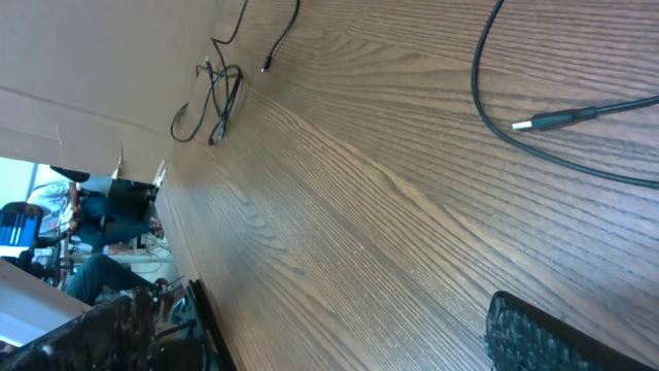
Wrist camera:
Weighing the point at [311, 193] against the point at [157, 140] for camera distance, the nearer is the point at [311, 193].
The point at [256, 168] sits 54.7 cm from the camera.
The depth of the point at [293, 335] is 41.0 cm.
